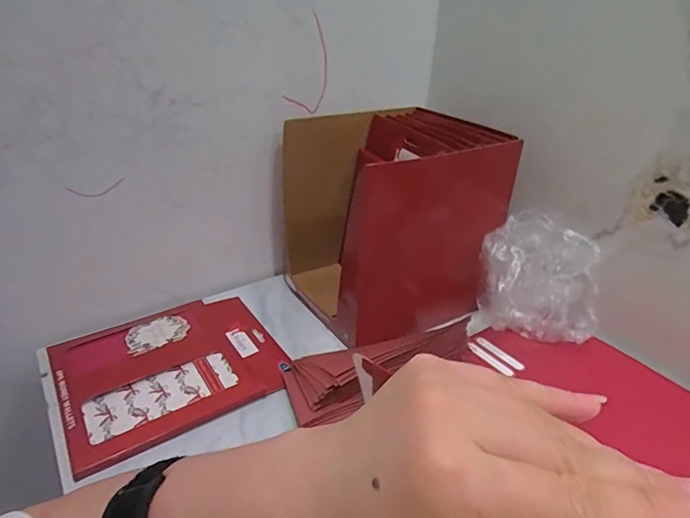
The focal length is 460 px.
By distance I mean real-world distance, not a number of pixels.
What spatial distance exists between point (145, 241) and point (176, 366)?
0.583ft

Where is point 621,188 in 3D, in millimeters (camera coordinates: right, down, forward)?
(321, -82, 538)

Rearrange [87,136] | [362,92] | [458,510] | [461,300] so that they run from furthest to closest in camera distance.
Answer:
[362,92] → [461,300] → [87,136] → [458,510]

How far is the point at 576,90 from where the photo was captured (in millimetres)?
552

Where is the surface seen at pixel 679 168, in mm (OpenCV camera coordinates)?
(350, -95, 486)

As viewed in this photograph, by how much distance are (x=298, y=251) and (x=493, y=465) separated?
0.56m

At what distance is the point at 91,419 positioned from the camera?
45.1 centimetres

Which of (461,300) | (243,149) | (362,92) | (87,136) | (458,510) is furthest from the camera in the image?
(362,92)

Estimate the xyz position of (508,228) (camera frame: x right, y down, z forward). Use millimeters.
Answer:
(188, -36, 535)

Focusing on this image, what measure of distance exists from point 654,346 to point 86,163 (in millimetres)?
681

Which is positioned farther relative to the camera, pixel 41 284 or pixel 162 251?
pixel 162 251

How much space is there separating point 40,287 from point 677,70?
28.97 inches

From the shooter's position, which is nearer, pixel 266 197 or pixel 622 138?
pixel 622 138

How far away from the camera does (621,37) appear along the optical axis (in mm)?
505

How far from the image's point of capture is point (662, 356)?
1.761 ft

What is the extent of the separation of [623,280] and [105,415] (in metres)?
0.59

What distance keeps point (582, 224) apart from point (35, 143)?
0.63 meters

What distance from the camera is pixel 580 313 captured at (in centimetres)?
55.9

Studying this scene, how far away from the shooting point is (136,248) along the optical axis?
59.1 cm

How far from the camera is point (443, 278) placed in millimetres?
656

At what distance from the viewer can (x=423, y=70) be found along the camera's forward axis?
0.81 metres

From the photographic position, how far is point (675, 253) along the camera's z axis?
1.667 feet

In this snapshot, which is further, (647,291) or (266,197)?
(266,197)
